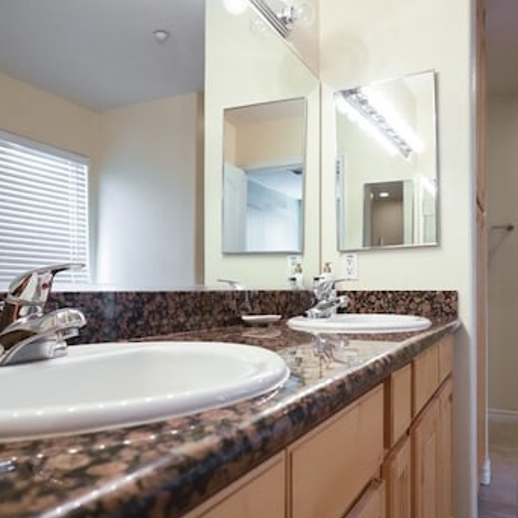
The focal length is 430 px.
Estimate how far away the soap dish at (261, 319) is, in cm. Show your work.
Opposite edges: (240, 318), (282, 318)
Real size ≈ 12.6 cm
Size in the image = 282 - 240 = 42 px
Depth = focal length * real size / size in the image = 430 * 12.6 / 42 = 129.0 cm
